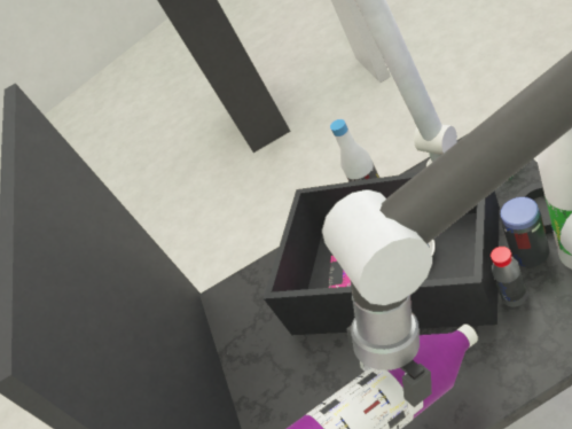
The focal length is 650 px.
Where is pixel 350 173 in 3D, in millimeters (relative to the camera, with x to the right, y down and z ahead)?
(124, -78, 1248)

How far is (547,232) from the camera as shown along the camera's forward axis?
1.113 meters

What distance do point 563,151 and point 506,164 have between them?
0.802 ft

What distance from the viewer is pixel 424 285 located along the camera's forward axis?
1010 millimetres

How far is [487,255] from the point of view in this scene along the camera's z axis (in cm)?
103.8

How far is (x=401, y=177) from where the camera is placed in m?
1.195

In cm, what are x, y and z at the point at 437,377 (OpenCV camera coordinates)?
(20.4, 22.1, 86.8)

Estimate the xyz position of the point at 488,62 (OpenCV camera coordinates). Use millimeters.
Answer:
(814, -610, 2531)

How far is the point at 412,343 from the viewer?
78.8cm

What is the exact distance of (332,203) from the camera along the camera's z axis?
1.290 metres

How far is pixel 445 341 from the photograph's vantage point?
2.964 ft

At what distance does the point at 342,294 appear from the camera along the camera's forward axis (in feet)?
3.530

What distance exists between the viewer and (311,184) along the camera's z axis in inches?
98.14

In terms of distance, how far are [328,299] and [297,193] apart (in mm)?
272
